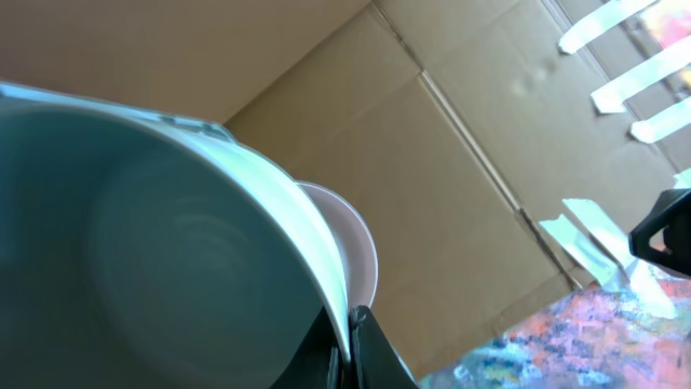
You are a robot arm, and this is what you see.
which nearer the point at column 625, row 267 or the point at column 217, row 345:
The point at column 217, row 345.
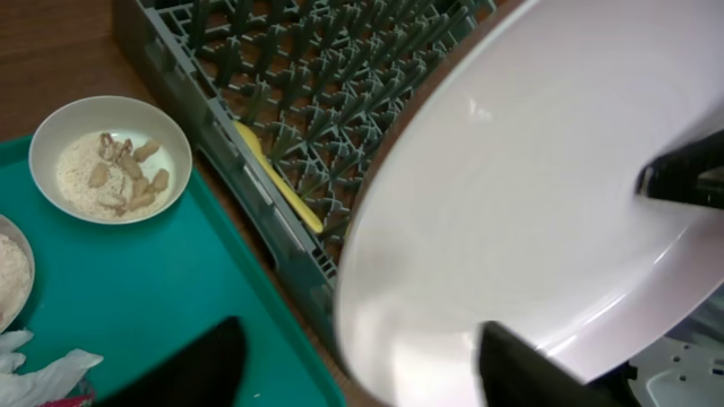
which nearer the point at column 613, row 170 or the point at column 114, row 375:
The point at column 613, row 170.
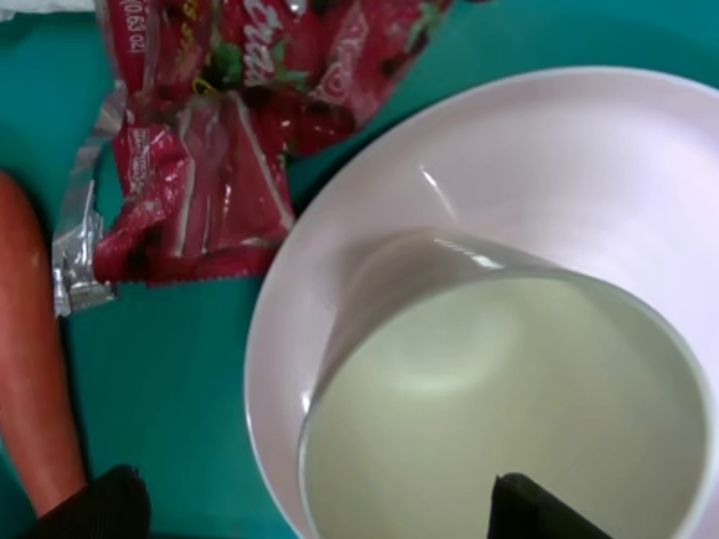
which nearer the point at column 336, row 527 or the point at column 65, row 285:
The point at column 336, row 527.
